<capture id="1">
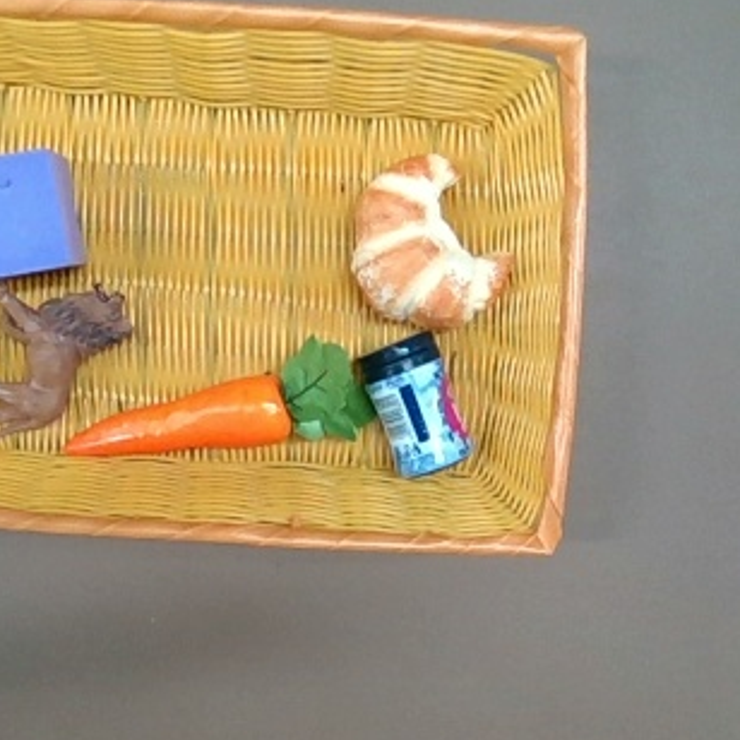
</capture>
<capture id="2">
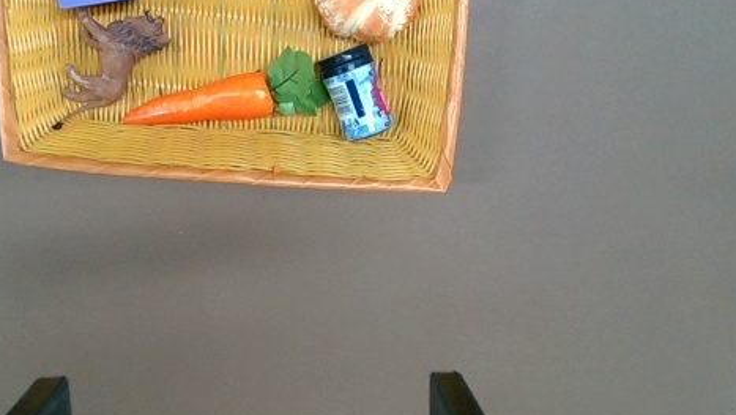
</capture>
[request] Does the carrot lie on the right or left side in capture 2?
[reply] left
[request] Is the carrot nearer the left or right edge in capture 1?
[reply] left
